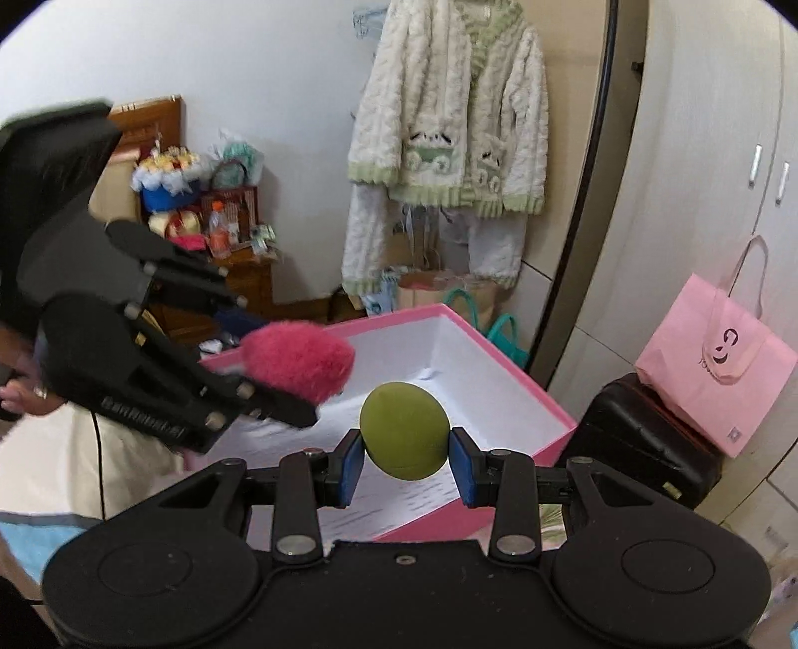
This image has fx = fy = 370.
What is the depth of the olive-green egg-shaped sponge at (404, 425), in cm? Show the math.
Physical span ≈ 3.7 cm
Opposite edges: (400, 478), (408, 383)
Apparent span = √((408 - 400)² + (478 - 383)²) = 95 px
Distance = focal length · physical span / apparent span = 370 · 3.7 / 95 = 14.4 cm
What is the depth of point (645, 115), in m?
0.591
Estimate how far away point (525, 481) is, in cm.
8.2
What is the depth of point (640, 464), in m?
0.637
